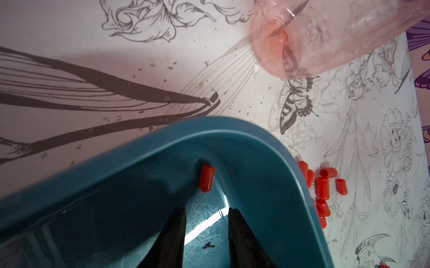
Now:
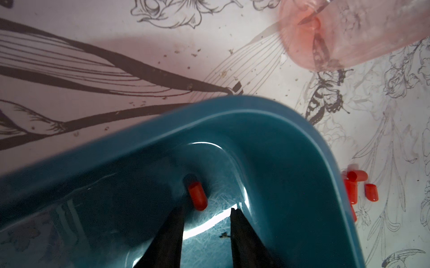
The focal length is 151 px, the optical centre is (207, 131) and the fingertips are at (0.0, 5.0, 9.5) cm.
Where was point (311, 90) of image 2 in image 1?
[283, 97]
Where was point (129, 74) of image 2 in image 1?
[102, 89]
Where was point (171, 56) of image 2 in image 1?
[146, 70]
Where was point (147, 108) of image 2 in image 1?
[123, 123]
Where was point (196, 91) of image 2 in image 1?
[173, 103]
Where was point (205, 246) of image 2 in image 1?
[189, 259]
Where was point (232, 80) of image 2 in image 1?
[209, 91]
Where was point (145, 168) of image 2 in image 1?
[125, 184]
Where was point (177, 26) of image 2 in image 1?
[151, 40]
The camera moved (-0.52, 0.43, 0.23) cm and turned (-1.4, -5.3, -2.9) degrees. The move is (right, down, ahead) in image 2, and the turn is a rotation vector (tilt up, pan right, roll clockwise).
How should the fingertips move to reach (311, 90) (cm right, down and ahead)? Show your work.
In image 1: (283, 97)
Lens distortion: small
Without the rotation = (283, 97) rotated by (1.4, 5.3, 2.9) degrees = (304, 96)
Disparity in x = 304 - 311 = -7 px, too small to triangulate
Estimated depth ≈ 14.6 cm
Right of the camera ≈ 10.1 cm
Down from the camera ≈ -3.7 cm
From the fingertips = (right, down, depth) - fingertips = (10.1, -3.7, 14.6) - (0.0, 5.0, 9.5) = (10.1, -8.7, 5.1) cm
Would closing now pinch that exact spot? no
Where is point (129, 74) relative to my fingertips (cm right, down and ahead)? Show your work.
In image 1: (102, 89)
Lens distortion: small
Without the rotation = (102, 89) rotated by (1.4, 5.3, 2.9) degrees = (123, 83)
Disparity in y = 83 - 74 = 9 px, too small to triangulate
Estimated depth ≈ 9.7 cm
Right of the camera ≈ -5.0 cm
Down from the camera ≈ -3.5 cm
From the fingertips = (right, down, depth) - fingertips = (-5.0, -3.5, 9.7) - (0.0, 5.0, 9.5) = (-5.0, -8.5, 0.2) cm
Would closing now pinch that exact spot? no
